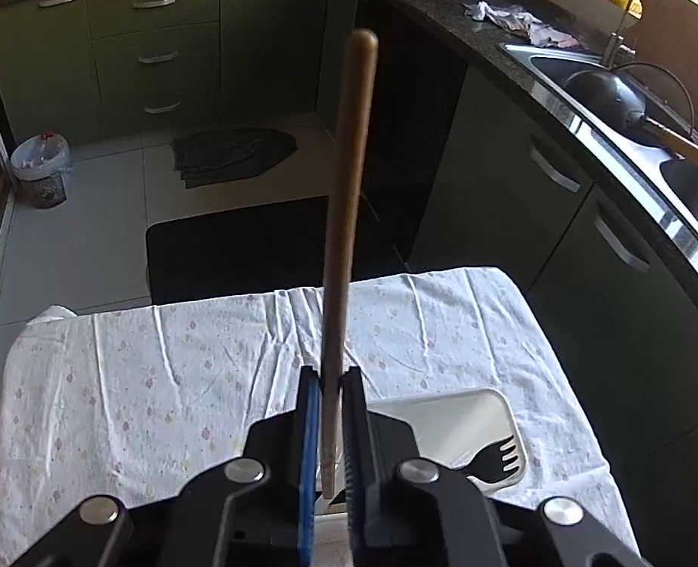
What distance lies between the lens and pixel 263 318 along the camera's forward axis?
470 mm

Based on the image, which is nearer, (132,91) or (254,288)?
(254,288)

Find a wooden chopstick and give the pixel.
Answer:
[348,226]

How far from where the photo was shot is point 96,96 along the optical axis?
57.38 inches

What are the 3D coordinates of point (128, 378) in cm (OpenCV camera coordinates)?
(-21.1, 9.3, 40.3)

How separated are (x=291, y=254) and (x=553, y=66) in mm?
961

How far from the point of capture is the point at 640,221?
0.582 m

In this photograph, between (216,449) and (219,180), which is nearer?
(216,449)

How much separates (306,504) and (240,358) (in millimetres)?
375

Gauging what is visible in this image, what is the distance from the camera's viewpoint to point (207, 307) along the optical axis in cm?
46.8

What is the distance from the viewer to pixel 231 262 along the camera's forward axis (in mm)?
1430

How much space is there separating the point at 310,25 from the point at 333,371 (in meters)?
1.767

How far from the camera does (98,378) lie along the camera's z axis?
1.301ft

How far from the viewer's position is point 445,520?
6.8cm

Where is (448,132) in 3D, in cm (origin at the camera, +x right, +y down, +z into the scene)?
(23.7, -35.2, 102.6)

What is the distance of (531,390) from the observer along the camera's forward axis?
45.4 centimetres

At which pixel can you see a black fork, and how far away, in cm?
(498,460), 25.0 cm

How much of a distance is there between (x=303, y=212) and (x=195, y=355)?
4.000ft

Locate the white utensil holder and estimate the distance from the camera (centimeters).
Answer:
[472, 414], 26.9 centimeters

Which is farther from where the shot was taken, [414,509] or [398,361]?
[398,361]
